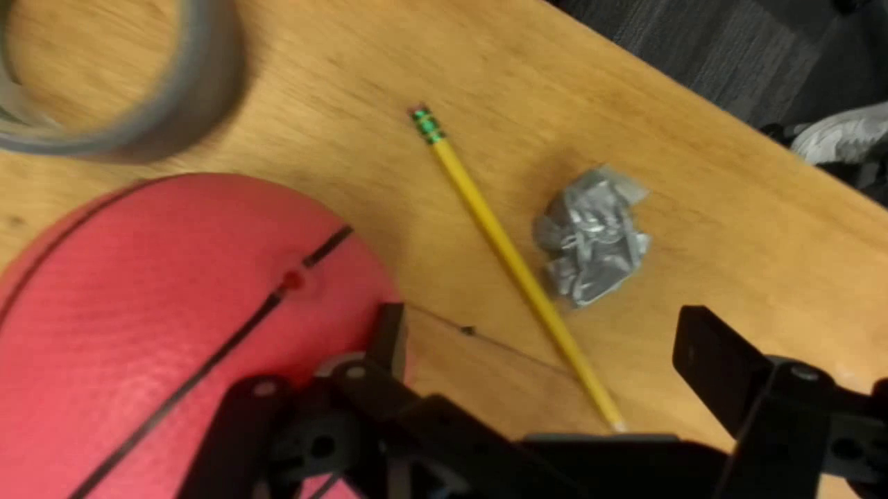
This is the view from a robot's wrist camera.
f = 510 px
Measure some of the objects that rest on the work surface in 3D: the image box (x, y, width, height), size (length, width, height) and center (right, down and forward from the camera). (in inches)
crumpled silver tape: [533, 166, 117, 142]; [1.9, 1.8, 1.0]; [2.5, -0.2, 8.6] in

